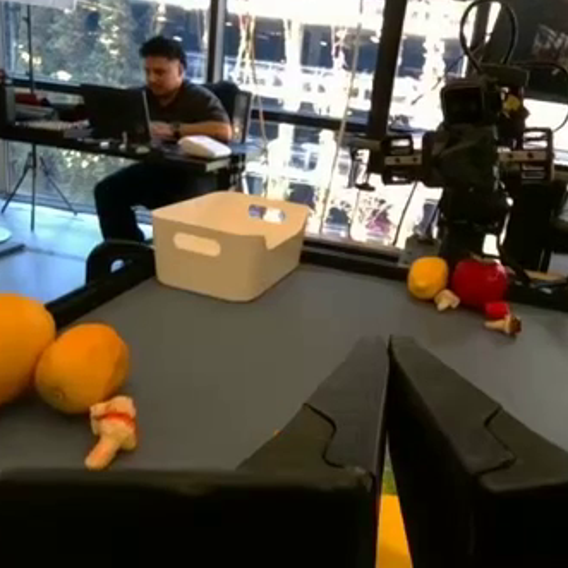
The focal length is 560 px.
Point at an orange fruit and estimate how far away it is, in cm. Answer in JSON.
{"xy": [81, 371], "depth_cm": 37.9}
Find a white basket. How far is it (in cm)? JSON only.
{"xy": [225, 234], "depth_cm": 58.4}
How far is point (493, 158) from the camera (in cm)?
55.5
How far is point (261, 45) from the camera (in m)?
3.33
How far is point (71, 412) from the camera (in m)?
0.38
